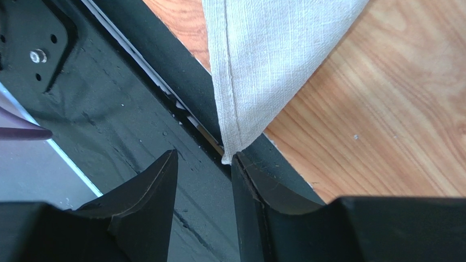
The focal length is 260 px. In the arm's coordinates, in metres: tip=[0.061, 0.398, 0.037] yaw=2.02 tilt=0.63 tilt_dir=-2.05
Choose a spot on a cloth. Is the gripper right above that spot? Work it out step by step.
Cloth: pixel (278, 23)
Spot straight below the gripper: (217, 141)
Error right in the image ~ 0.033 m
Error up in the image ~ 0.071 m
Image right, in the arm's axes = (cos(yaw), sin(yaw)) = (cos(2.02), sin(2.02)) = (-0.434, 0.901)
Image up, in the arm's axes = (-sin(yaw), cos(yaw)) = (-0.901, -0.434)
Move = error right * image right + error up * image up = 0.033 * (-0.434, 0.901) + 0.071 * (-0.901, -0.434) = (-0.078, -0.001) m
New position = tip + move = (0.061, 0.398) + (-0.078, -0.001) = (-0.017, 0.397) m
Length of the move = sqrt((-0.078)**2 + (-0.001)**2) = 0.078 m
Lined up (within 0.02 m)? 0.078 >= 0.02, so no
